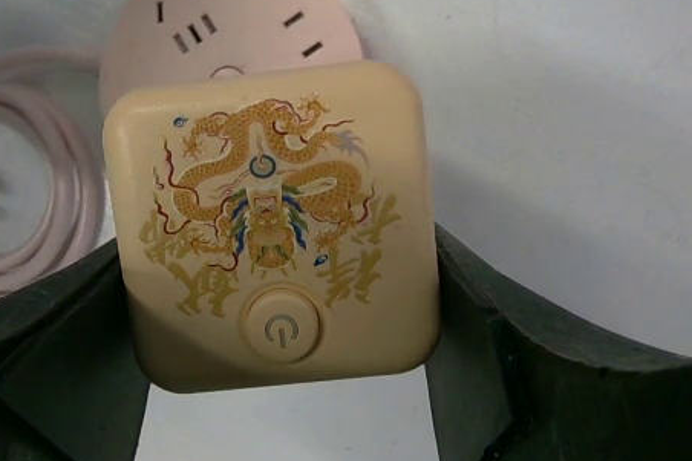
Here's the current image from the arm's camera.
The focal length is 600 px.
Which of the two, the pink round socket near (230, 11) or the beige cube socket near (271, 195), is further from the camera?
The pink round socket
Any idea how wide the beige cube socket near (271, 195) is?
5.4 centimetres
